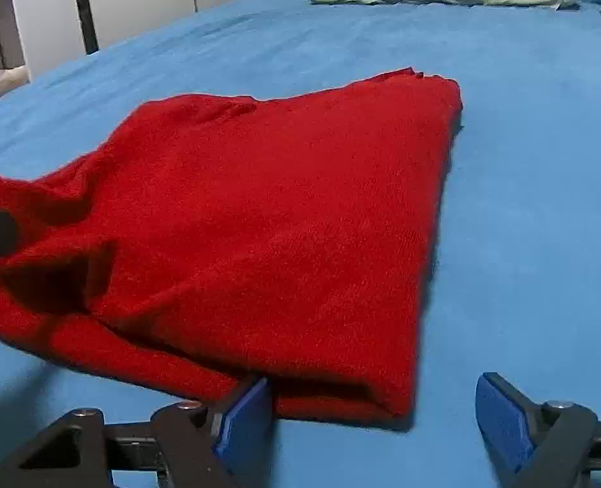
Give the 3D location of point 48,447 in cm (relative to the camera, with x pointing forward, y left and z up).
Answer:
(7.6, 5.0, -3.7)

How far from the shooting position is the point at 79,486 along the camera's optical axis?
2.41 inches

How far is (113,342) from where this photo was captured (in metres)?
0.161

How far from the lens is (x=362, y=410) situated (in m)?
0.131

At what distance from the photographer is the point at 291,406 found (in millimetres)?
136

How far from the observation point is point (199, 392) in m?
0.146

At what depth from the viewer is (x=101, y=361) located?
0.158 m

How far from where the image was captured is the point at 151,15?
3.895 ft

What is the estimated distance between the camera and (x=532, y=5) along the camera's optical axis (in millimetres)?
920

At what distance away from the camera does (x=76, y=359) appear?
0.162 metres

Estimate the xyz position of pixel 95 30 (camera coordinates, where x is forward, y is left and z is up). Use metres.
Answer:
(0.987, 0.502, 0.508)
